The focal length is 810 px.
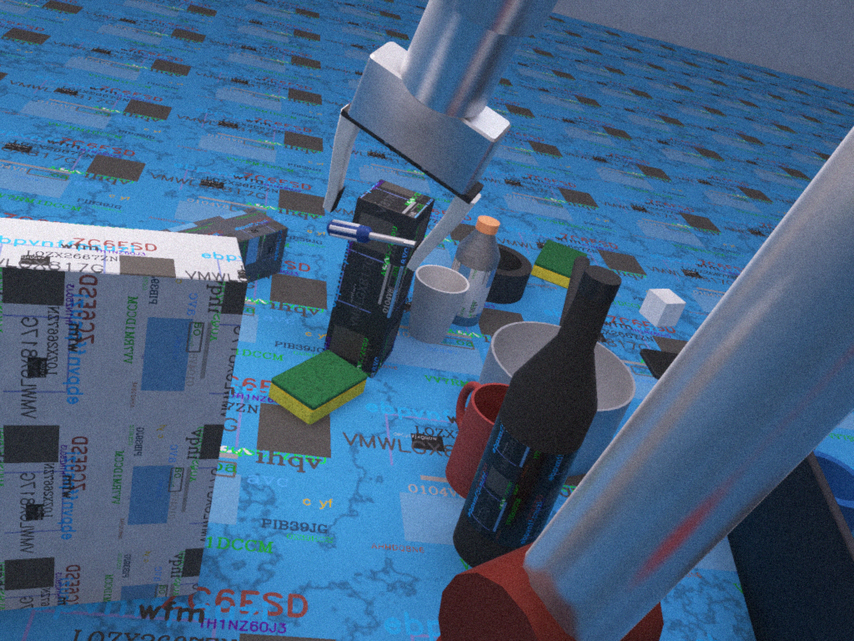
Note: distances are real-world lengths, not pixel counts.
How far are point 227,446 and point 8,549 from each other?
0.846 feet

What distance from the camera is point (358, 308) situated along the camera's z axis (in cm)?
92.7

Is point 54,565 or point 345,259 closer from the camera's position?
point 54,565

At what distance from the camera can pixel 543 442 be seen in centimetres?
66.8

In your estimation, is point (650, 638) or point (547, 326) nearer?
point (650, 638)

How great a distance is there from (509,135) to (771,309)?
166.3 cm

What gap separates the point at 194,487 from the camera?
58.6 cm

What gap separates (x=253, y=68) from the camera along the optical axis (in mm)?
1905

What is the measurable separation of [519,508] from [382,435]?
0.22 meters

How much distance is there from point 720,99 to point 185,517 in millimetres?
2990

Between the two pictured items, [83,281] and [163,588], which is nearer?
[83,281]

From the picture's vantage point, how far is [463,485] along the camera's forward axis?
0.82m

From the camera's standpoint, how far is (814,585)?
25.34 inches

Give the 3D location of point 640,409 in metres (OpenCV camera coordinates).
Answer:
(0.120, 0.050, 0.457)

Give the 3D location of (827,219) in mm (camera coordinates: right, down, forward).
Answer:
(171, -43, 346)

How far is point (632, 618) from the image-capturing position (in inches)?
19.57

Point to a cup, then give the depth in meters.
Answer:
(435, 303), 1.023 meters

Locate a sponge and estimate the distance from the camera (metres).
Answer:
[555, 263], 1.325 metres

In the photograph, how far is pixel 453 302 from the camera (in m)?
1.03
